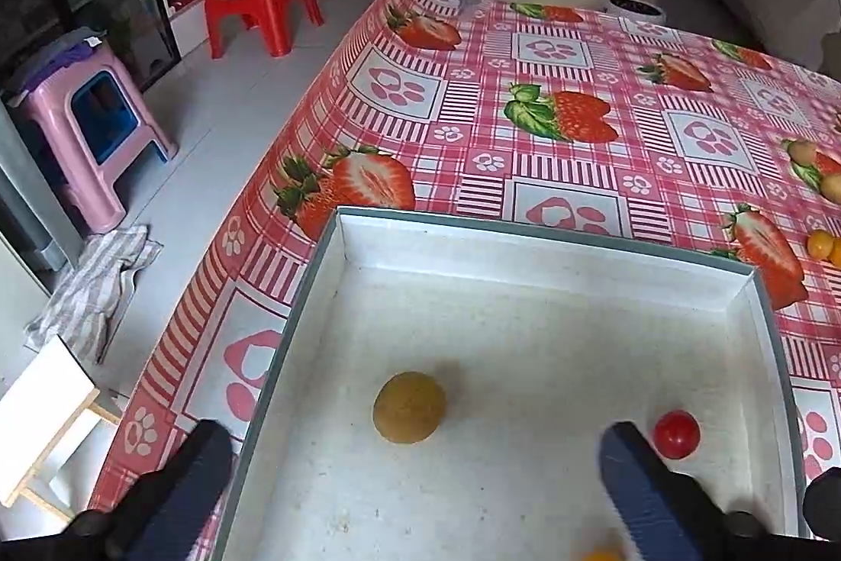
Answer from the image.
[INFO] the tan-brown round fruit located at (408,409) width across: 2.8 cm.
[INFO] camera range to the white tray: 20.5 cm.
